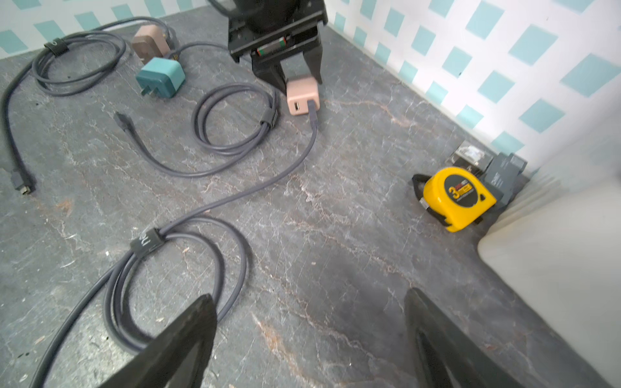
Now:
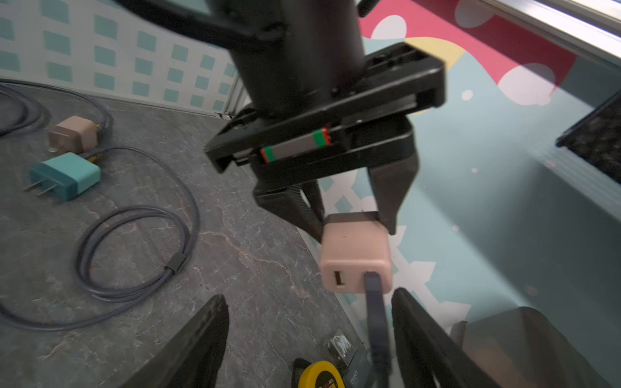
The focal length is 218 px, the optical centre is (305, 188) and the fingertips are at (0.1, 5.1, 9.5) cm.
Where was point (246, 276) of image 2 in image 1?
[338, 119]
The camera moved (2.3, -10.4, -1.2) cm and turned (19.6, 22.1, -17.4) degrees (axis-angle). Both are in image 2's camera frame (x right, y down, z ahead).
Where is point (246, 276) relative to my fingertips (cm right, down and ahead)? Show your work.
Same point in image 1: (338, 119)
Lens distortion: small, but non-square pixels can throw off triangulation
Depth ≈ 31.7 cm
Right of the camera ≈ -8.6 cm
Down from the camera ≈ 12.0 cm
Offset = (right, down, depth) - fingertips = (-8.6, 12.0, 31.7) - (0.1, 5.1, 9.5) = (-8.7, 6.9, 22.2) cm
Would closing now pinch that exact spot? no
